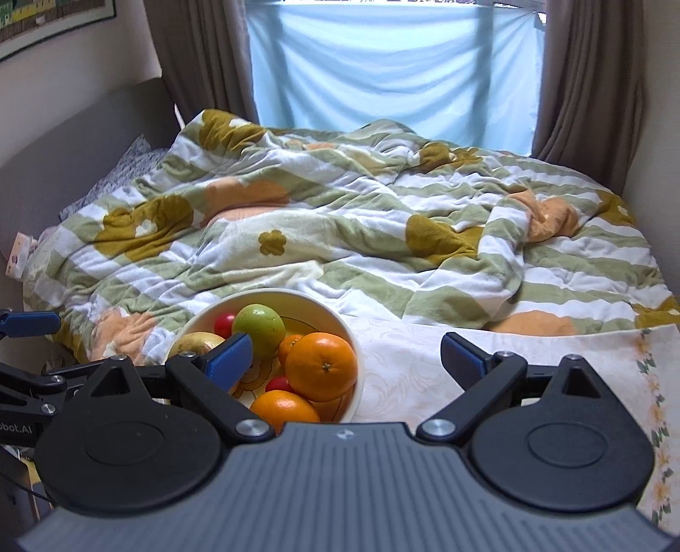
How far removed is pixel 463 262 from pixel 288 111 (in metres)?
1.21

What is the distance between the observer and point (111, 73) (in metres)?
0.90

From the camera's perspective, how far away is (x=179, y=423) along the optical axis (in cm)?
5.0

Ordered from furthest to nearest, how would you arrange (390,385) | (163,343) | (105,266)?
(105,266)
(163,343)
(390,385)

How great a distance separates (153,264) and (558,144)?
1467 mm

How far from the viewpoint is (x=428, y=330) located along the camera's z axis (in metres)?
0.33

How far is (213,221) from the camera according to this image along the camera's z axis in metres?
0.78

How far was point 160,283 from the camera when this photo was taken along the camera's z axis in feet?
2.15

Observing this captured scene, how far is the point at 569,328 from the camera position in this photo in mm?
435

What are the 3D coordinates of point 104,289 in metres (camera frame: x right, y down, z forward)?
(-0.603, 0.073, 0.630)

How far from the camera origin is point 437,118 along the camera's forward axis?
49.09 inches

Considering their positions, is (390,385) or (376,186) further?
(376,186)

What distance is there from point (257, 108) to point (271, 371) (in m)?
1.40

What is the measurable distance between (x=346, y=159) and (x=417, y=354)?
68.2cm

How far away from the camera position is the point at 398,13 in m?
0.98

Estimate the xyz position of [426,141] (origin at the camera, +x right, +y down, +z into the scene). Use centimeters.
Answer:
(29.9, -43.1, 106.0)

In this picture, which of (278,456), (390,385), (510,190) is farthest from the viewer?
(510,190)

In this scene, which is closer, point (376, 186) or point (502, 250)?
point (502, 250)

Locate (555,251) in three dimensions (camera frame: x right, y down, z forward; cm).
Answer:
(52.3, -2.3, 65.6)

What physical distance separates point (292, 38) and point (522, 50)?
3.268ft

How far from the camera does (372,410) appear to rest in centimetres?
25.8

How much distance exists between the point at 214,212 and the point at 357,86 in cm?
87.4

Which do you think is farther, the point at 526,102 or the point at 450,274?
the point at 526,102
